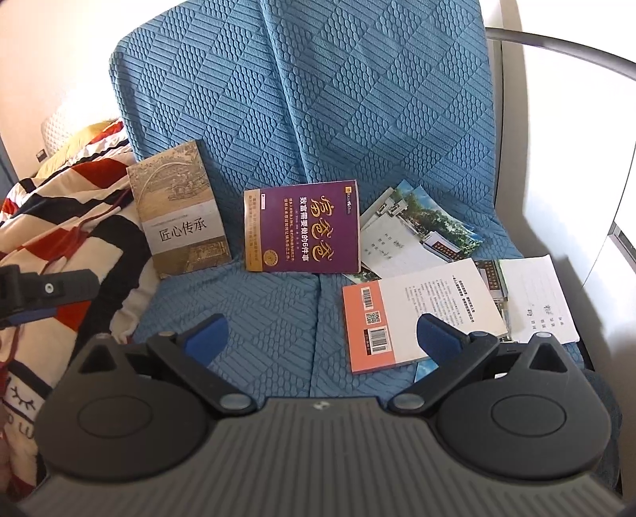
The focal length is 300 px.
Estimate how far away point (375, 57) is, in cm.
39.5
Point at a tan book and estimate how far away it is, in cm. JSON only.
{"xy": [177, 208], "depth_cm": 53.2}
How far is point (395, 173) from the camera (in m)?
0.503
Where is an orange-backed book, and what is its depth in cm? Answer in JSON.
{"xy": [382, 311], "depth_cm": 39.6}
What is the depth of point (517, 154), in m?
0.506
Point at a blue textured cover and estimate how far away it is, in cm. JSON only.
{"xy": [376, 92], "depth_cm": 42.4}
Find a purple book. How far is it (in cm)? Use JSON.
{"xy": [305, 228], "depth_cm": 49.0}
